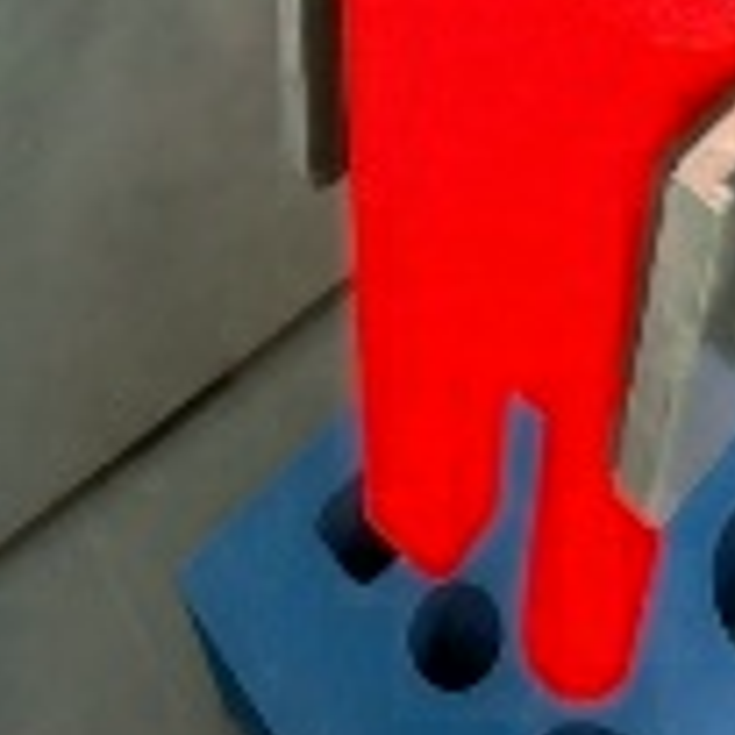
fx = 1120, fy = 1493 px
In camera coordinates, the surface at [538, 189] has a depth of 128 mm.
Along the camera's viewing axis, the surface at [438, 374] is 159 mm out.
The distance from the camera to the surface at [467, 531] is 182 mm.
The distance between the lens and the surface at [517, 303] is 140 mm.
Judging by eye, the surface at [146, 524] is 349 mm from the camera.
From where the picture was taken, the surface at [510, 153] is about 129 mm away.
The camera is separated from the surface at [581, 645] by 170 mm.
